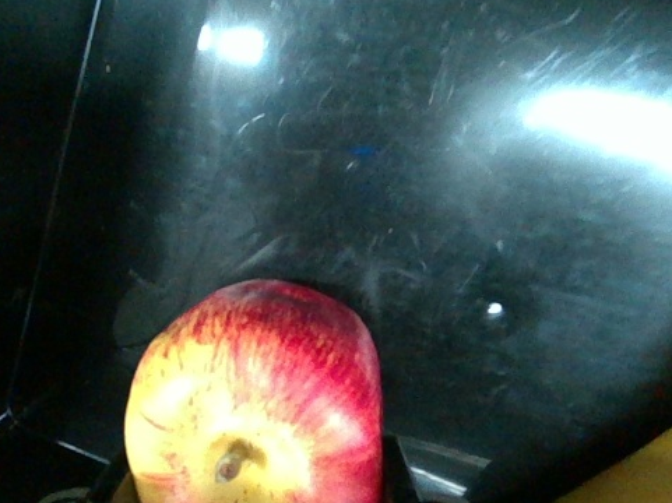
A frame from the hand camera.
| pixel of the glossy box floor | (475, 213) |
